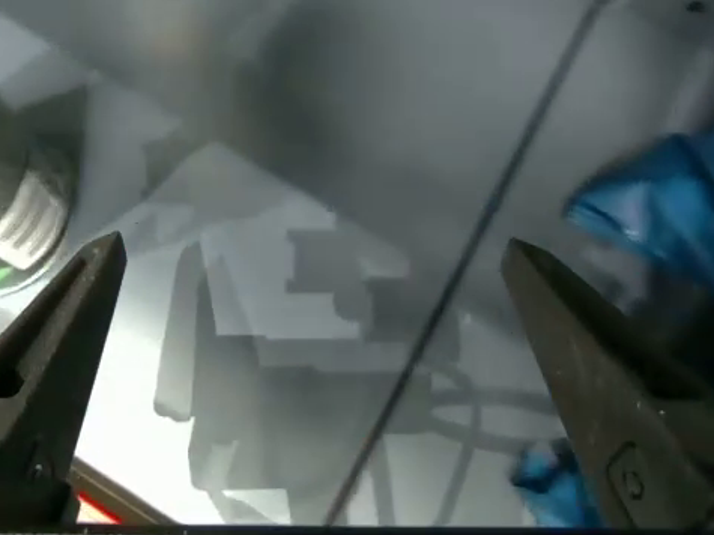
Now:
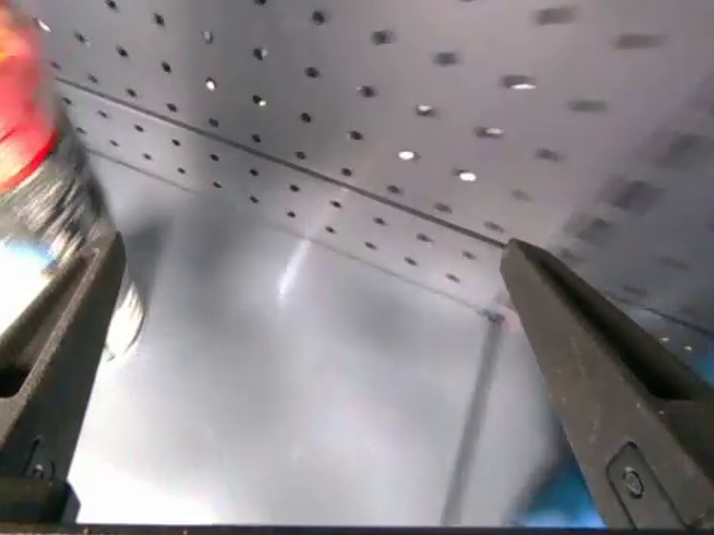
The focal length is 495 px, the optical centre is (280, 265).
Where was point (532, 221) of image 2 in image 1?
out of view
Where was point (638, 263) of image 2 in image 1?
out of view
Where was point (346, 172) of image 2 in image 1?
out of view
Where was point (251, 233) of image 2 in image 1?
out of view
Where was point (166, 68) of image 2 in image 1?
out of view
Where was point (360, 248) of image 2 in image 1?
out of view
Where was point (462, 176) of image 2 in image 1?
out of view
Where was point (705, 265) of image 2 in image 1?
out of view
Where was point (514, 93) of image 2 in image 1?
out of view
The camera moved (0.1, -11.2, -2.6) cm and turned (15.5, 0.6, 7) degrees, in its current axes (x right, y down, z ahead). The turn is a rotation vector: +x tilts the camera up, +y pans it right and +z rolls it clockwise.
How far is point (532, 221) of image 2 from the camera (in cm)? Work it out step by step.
In image 1: out of view, so can't triangulate
Estimated depth ~ 22.3 cm
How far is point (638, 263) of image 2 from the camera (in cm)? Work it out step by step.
In image 1: out of view, so can't triangulate
Estimated depth ~ 21.4 cm
